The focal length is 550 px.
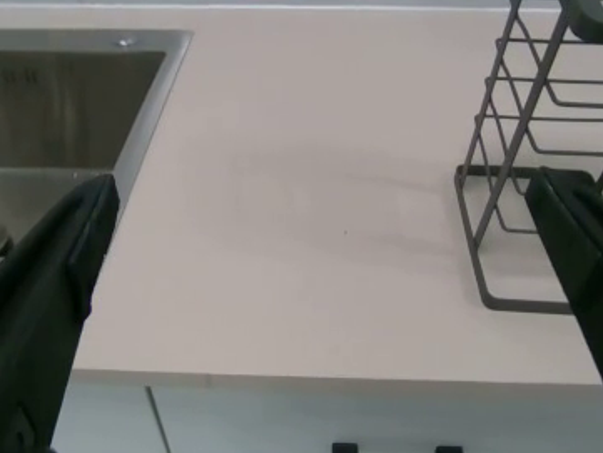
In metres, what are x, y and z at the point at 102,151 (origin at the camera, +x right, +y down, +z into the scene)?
(-0.250, -0.094, 0.671)

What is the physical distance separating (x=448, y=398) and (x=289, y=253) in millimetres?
138

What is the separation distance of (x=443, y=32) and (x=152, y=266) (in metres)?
0.462

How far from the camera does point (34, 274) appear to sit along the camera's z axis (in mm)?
92

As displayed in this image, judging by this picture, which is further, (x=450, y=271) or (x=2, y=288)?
(x=450, y=271)

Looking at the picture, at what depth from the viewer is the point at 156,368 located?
1.022ft

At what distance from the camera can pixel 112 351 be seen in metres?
0.319

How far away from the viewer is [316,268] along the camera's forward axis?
0.370 metres

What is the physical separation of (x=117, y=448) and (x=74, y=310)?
34.8 centimetres

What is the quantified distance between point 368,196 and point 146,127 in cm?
21.4

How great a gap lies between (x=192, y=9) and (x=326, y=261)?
1.539 feet

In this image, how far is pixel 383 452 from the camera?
398mm

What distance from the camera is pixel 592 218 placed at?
0.109 meters

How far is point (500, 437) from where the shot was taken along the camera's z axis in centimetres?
37.9

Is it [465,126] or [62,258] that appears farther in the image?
[465,126]

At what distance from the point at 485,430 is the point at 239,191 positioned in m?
0.246

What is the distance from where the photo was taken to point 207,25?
654 mm

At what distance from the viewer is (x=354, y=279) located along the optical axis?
36.3 cm

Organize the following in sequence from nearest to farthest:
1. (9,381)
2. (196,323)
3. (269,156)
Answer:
(9,381), (196,323), (269,156)

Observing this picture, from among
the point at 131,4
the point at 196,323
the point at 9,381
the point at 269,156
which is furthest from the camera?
the point at 131,4

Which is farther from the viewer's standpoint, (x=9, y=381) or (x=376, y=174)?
(x=376, y=174)

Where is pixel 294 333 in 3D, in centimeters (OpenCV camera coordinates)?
(-0.5, 6.5, 33.1)

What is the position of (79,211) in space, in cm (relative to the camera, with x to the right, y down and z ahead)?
(-4.5, -0.3, 10.7)
